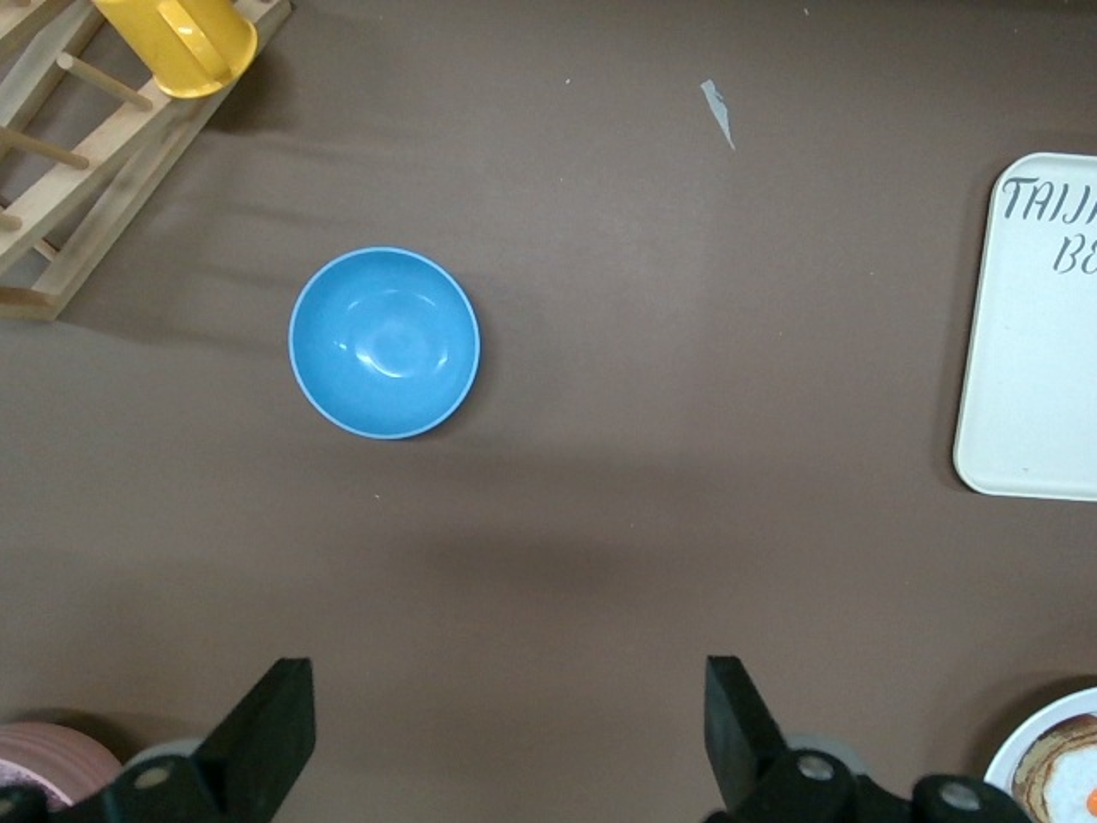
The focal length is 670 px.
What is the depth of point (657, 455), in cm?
53.5
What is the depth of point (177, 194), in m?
0.506
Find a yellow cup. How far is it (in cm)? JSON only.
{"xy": [196, 43], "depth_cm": 39.6}
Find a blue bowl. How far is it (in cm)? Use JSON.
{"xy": [383, 324], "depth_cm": 50.3}
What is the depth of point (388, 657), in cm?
55.5
